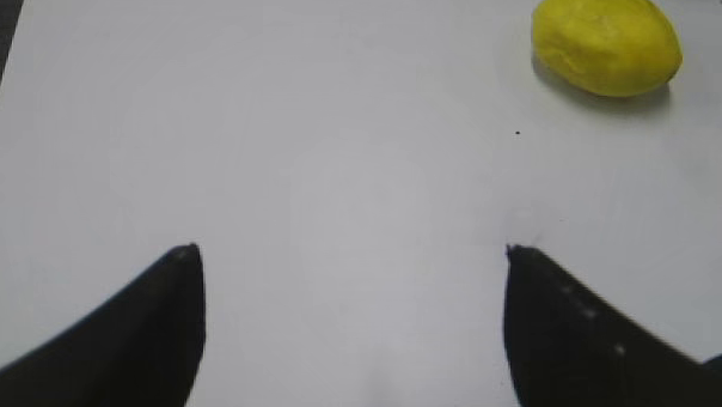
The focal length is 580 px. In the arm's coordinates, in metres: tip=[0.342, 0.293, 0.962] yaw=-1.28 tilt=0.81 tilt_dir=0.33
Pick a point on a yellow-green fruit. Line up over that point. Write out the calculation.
Yellow-green fruit: at (605, 38)
Going straight down, the gripper lands at: (361, 371)
Gap right in the image ≈ 0.138 m
Gap up in the image ≈ 0.172 m
Image right, in the arm's axes = (cos(yaw), sin(yaw)) = (cos(-1.28), sin(-1.28)) = (0.287, -0.958)
Image up, in the arm's axes = (-sin(yaw), cos(yaw)) = (0.958, 0.287)
Move = gap right × image right + gap up × image up = 0.138 × (0.287, -0.958) + 0.172 × (0.958, 0.287) = (0.204, -0.083) m
New position = tip + move = (0.342, 0.293) + (0.204, -0.083) = (0.546, 0.210) m
Distance to move = √(0.204² + (-0.083)²) = 0.220 m
Already lined up (within 0.02 m)? 0.220 ≥ 0.02, so no
